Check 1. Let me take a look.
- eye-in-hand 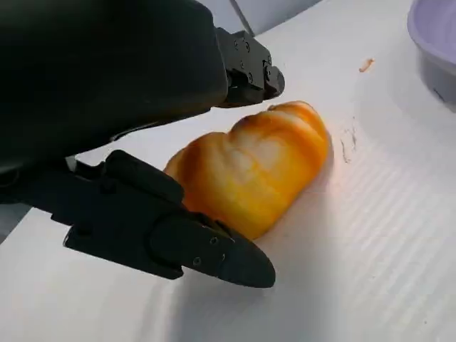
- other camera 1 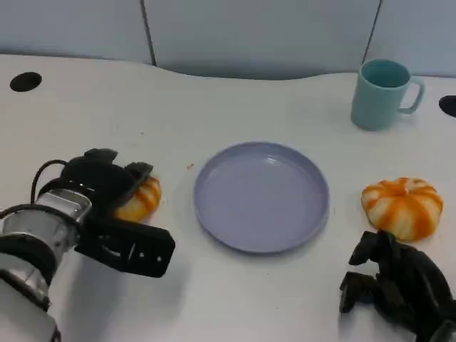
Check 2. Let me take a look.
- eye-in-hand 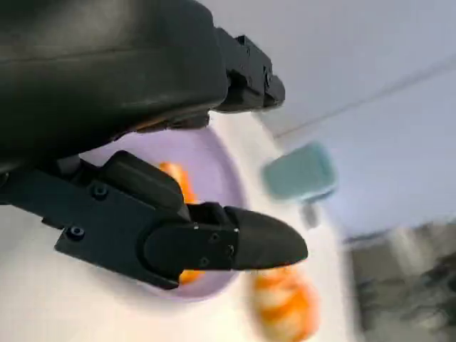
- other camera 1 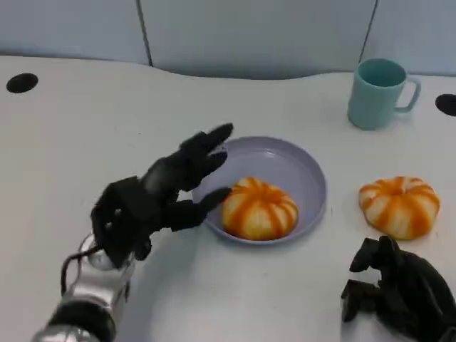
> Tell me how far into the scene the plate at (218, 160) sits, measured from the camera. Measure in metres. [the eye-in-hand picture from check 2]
About 0.342 meters.
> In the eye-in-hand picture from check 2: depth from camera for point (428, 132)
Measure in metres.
Maybe 0.464 meters.
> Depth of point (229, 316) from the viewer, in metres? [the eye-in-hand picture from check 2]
About 0.289 meters.
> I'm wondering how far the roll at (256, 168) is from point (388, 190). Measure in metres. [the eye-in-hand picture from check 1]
The distance is about 0.058 meters.
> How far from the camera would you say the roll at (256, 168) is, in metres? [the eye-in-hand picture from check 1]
Roughly 0.120 meters.
